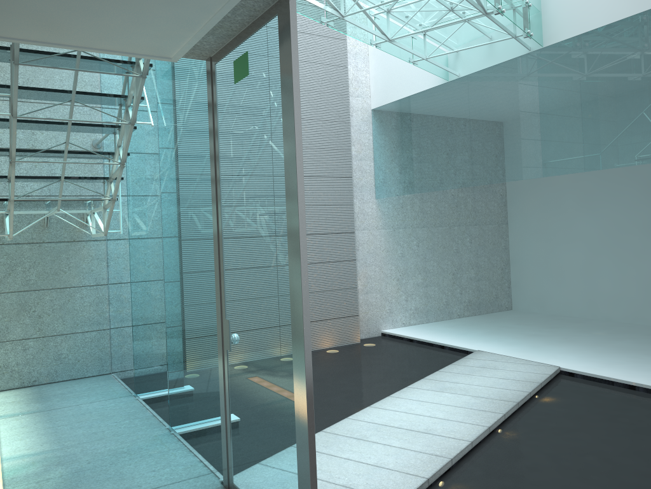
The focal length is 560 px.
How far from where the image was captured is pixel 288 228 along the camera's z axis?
6.73 feet

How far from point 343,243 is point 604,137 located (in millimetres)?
2910

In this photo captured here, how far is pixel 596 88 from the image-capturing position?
170 inches

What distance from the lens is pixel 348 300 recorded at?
6267 millimetres

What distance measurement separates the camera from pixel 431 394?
4.03m

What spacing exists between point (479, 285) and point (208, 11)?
20.7 feet

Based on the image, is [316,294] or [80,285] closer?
[80,285]

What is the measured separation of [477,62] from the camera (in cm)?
531

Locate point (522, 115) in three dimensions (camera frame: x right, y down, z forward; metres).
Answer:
(1.71, -0.95, 4.89)

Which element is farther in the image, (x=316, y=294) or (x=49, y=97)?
(x=316, y=294)

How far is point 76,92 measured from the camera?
3367mm

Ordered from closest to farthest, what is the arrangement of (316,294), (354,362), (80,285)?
(80,285)
(354,362)
(316,294)

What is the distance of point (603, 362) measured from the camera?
4726 mm

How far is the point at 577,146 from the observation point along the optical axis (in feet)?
14.6

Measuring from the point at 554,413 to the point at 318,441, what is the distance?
1.61 meters

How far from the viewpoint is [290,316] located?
81.5 inches

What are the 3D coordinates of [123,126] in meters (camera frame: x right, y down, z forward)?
(-1.30, -0.63, 3.61)

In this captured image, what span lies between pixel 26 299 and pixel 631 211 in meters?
6.30

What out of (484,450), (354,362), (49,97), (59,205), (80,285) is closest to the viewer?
(484,450)

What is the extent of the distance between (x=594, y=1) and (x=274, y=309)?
145 inches

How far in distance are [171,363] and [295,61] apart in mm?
2177

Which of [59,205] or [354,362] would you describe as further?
[354,362]

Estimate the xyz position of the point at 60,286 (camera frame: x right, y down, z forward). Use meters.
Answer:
(-2.32, 0.53, 4.92)
